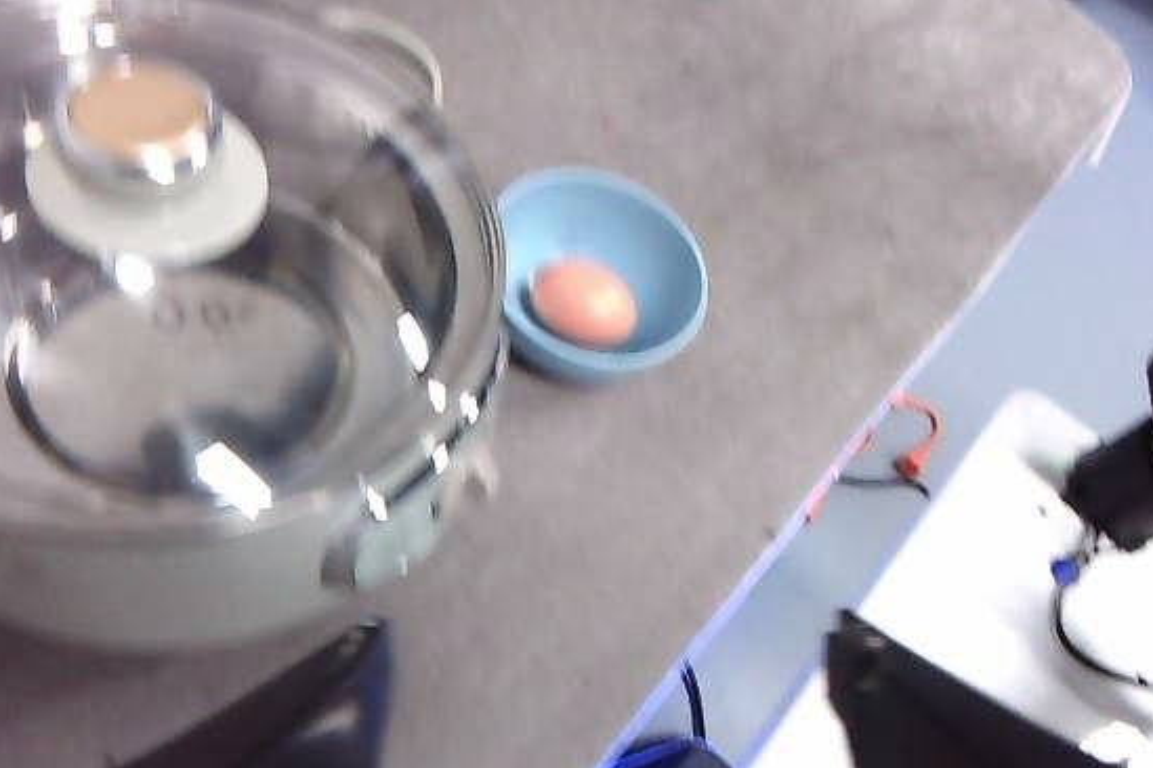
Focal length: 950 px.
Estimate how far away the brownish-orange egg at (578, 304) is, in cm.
50.7
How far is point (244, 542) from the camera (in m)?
0.301
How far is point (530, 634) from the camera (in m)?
0.442
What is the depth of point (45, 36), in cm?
35.9
